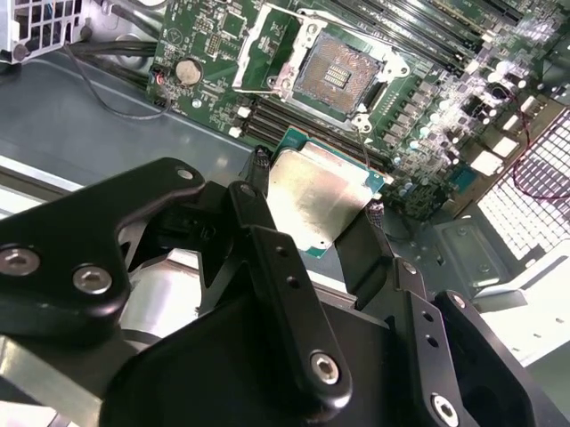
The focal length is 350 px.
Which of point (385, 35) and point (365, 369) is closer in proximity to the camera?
point (365, 369)

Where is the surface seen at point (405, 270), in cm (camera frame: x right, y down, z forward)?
(4.2, 2.1, 12.1)

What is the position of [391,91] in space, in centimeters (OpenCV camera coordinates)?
(9.2, -10.2, 29.9)

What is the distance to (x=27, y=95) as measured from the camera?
0.247m

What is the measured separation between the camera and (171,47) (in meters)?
0.285

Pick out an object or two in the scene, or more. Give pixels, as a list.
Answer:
- cpu cover (253,45)

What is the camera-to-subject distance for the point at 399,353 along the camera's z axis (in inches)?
3.32

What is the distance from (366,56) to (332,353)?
10.60 inches

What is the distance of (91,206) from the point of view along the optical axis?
7.8 cm

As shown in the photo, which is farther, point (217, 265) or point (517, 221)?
point (517, 221)

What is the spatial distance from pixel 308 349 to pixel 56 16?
0.298 m

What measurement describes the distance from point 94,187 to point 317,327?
61 mm

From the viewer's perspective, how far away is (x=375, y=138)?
32.4cm

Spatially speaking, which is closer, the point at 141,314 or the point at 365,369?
the point at 365,369

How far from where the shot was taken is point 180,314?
42.6 cm

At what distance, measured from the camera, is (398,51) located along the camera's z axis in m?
0.280

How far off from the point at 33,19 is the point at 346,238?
0.244 meters

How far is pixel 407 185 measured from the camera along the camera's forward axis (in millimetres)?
343
